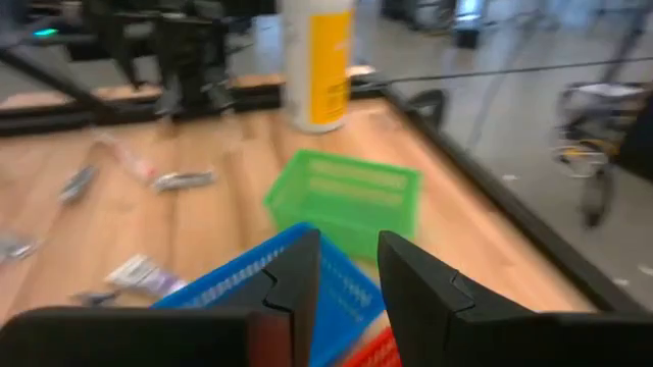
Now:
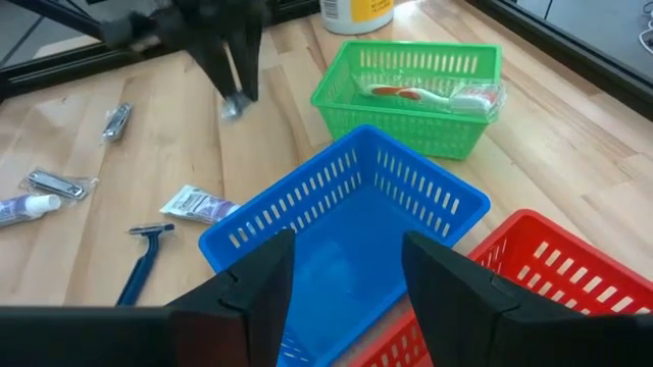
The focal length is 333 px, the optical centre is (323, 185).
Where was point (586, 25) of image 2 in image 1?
[513, 136]
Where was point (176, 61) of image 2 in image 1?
[146, 132]
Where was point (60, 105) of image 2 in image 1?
[21, 157]
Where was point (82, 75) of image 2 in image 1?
[49, 131]
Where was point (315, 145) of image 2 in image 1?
[263, 230]
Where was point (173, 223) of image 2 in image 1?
[120, 291]
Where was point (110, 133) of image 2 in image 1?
[71, 193]
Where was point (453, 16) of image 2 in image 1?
[394, 129]
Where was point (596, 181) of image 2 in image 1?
hidden
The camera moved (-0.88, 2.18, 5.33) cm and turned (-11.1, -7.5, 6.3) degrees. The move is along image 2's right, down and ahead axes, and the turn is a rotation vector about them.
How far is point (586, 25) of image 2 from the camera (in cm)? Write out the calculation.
In image 1: (513, 136)
Lens distortion: small
Corrected for the turn = (513, 136) rotated by (11.1, 7.5, -6.3) degrees = (578, 32)
Disparity in x = 578 - 586 = -8 px, too small to triangulate
Depth ≈ 185.0 cm
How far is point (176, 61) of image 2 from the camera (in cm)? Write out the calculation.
In image 1: (146, 132)
Lens distortion: small
Corrected for the turn = (146, 132) rotated by (11.1, 7.5, -6.3) degrees = (184, 86)
Disparity in y = 86 - 61 = 25 px
Pixels from centre = 86 - 185 = -99 px
Depth = (focal length · move down - pixels from centre · move ahead) / disparity = (333 · 2.18 - (-99) · 5.33) / 25 = (725.94 - (-527.67)) / 25 = 1253.61 / 25 = 50.1 cm
